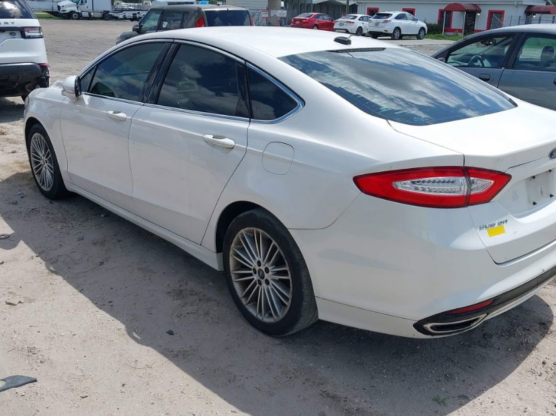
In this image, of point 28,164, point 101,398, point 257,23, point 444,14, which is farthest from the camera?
point 444,14

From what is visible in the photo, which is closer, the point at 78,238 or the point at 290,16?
the point at 78,238

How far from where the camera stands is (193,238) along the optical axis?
12.2 feet

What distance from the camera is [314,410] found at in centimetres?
282

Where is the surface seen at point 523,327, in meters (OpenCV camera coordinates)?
(1.49, 0.73, 3.46)

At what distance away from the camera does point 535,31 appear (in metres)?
7.17

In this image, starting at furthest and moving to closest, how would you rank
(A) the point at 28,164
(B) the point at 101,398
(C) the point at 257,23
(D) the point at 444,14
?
(D) the point at 444,14
(C) the point at 257,23
(A) the point at 28,164
(B) the point at 101,398

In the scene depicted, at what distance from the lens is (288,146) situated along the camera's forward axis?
118 inches

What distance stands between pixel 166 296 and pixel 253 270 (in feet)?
2.79

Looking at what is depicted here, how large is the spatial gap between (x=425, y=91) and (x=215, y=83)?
4.24ft

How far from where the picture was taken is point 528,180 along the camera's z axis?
2.83 meters

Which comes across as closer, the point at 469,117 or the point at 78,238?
the point at 469,117

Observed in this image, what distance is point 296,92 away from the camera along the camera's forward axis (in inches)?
123

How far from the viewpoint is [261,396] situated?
9.63ft

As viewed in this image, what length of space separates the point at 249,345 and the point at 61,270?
1.71m

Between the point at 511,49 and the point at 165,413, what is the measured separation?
654 centimetres

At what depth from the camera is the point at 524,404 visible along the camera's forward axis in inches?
111

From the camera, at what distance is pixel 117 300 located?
386cm

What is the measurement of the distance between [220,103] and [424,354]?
1.91 m

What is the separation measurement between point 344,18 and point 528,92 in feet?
110

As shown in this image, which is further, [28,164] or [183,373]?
[28,164]

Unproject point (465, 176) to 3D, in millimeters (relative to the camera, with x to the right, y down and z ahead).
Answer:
(840, -141, 2545)

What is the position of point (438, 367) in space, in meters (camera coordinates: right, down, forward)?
(0.88, 0.87, 3.14)
